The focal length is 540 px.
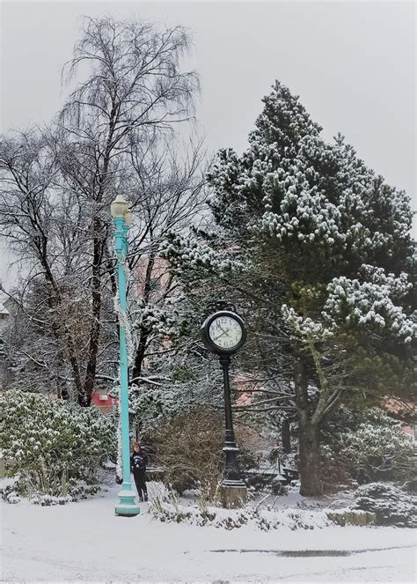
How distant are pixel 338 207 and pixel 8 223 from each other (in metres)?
8.04

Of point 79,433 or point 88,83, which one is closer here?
point 79,433

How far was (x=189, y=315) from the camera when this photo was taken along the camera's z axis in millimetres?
11328

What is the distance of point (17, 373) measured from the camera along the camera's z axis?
16.4 meters

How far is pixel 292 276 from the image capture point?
407 inches

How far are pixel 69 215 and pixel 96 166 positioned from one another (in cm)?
144

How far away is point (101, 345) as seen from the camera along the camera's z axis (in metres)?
14.4

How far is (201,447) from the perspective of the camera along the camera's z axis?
10.3 m

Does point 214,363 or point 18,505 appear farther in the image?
point 214,363

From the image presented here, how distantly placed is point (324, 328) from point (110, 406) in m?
15.6

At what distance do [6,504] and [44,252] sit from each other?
222 inches

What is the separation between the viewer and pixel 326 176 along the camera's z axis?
11648mm

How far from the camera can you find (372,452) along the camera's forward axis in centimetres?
1059

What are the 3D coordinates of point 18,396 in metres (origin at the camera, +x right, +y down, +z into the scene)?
(-3.98, 2.19, 11.34)

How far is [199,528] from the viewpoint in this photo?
7586 millimetres

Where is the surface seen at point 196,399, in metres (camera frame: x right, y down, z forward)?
(-0.25, 2.29, 11.58)

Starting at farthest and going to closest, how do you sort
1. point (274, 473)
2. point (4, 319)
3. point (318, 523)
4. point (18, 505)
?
point (4, 319), point (274, 473), point (18, 505), point (318, 523)

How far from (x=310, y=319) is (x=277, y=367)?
2762 millimetres

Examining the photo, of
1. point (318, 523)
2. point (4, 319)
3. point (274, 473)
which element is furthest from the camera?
point (4, 319)

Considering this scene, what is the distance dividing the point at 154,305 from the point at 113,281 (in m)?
2.06

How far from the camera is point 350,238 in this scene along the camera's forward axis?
981 centimetres

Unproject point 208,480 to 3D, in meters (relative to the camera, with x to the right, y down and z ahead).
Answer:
(-0.01, 3.19, 9.20)

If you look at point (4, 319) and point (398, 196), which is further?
point (4, 319)
